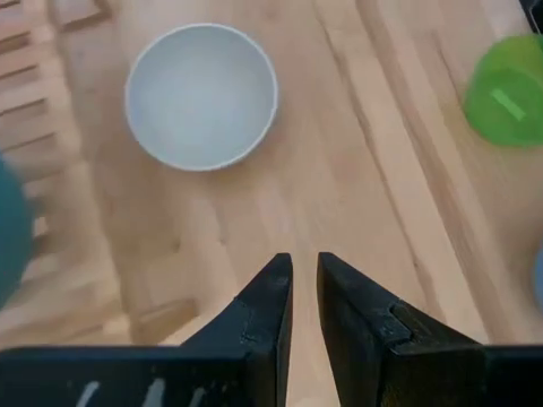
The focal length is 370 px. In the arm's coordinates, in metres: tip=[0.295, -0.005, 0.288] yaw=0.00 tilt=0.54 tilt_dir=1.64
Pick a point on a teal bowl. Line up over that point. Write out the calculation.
Teal bowl: at (7, 209)
Going straight down, the gripper lands at: (300, 274)
Offset right in the image ≈ -0.155 m
Offset up in the image ≈ 0.032 m
Image right, in the arm's axes = (cos(yaw), sin(yaw)) = (cos(0.00), sin(0.00)) = (1.000, 0.000)
Image up, in the arm's axes = (-sin(yaw), cos(yaw)) = (0.000, 1.000)
Move = offset right × image right + offset up × image up = -0.155 × (1.000, 0.000) + 0.032 × (0.000, 1.000) = (-0.155, 0.032) m
Goal = tip + move = (0.295, -0.005) + (-0.155, 0.032) = (0.140, 0.027) m
Length of the move = √((-0.155)² + 0.032²) = 0.158 m
Already lined up (within 0.02 m)? 0.158 ≥ 0.02, so no
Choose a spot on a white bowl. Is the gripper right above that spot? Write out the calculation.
White bowl: at (200, 102)
Going straight down, the gripper lands at: (300, 274)
Offset right in the image ≈ -0.108 m
Offset up in the image ≈ 0.189 m
Image right, in the arm's axes = (cos(yaw), sin(yaw)) = (cos(0.00), sin(0.00)) = (1.000, 0.000)
Image up, in the arm's axes = (-sin(yaw), cos(yaw)) = (0.000, 1.000)
Move = offset right × image right + offset up × image up = -0.108 × (1.000, 0.000) + 0.189 × (0.000, 1.000) = (-0.108, 0.189) m
Goal = tip + move = (0.295, -0.005) + (-0.108, 0.189) = (0.187, 0.184) m
Length of the move = √((-0.108)² + 0.189²) = 0.218 m
Lined up (within 0.02 m)? 0.218 ≥ 0.02, so no
